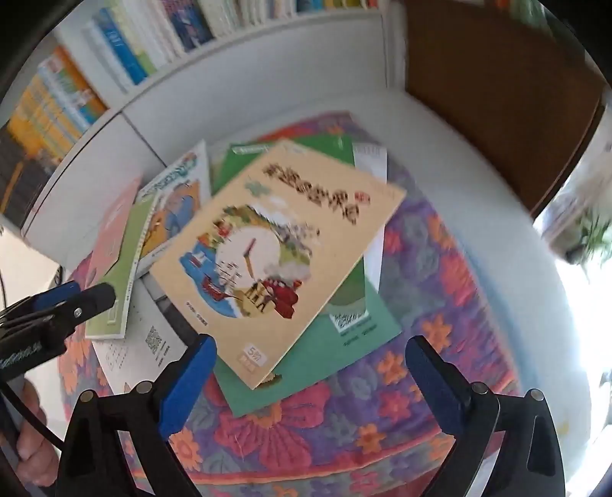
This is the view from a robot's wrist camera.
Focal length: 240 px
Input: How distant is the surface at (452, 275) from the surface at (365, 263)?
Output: 81 millimetres
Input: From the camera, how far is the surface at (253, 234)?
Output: 228 millimetres
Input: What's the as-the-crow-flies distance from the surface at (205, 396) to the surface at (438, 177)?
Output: 330 millimetres
